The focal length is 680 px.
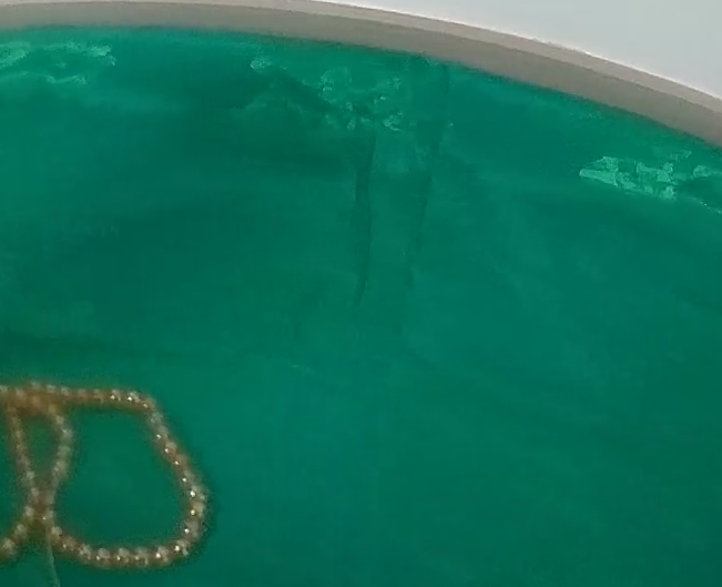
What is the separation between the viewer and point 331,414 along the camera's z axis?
25.1cm

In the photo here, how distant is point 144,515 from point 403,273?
0.485 feet

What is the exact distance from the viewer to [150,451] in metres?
0.23

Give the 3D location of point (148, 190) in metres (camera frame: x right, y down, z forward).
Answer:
(-0.102, -0.053, 0.321)

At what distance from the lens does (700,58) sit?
0.33 meters

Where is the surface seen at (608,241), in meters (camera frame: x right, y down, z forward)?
(0.121, -0.029, 0.319)

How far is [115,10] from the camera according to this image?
1.220 ft

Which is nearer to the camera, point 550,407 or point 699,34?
point 550,407

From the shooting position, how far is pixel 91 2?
37.1 centimetres

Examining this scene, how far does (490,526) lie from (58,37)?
1.214ft

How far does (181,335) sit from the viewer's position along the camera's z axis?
26.8 cm

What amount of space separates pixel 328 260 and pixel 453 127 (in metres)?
0.11

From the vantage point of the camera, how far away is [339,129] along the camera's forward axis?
13.77 inches

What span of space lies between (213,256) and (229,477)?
105 mm

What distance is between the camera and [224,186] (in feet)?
1.06

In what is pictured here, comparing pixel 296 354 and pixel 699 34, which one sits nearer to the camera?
pixel 296 354

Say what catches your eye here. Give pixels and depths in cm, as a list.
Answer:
- green cloth (604, 427): 25.7 cm
- pale baseboard (604, 67): 34.8 cm

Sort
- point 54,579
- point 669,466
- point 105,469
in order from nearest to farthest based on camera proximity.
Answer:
point 54,579 → point 105,469 → point 669,466
